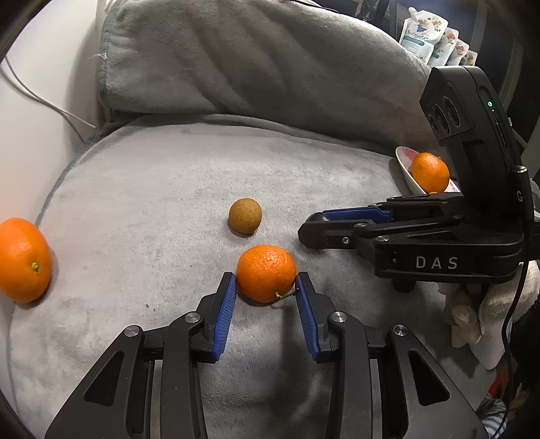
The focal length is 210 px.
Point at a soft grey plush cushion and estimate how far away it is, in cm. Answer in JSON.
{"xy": [142, 188], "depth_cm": 16.1}
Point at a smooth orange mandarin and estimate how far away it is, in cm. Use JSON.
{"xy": [429, 172], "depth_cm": 23.0}
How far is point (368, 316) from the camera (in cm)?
12.8
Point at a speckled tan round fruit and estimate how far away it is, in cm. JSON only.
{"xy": [245, 215], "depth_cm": 14.6}
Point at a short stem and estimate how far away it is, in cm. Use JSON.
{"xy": [286, 295], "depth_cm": 12.0}
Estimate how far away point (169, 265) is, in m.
0.127
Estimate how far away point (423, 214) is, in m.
0.122
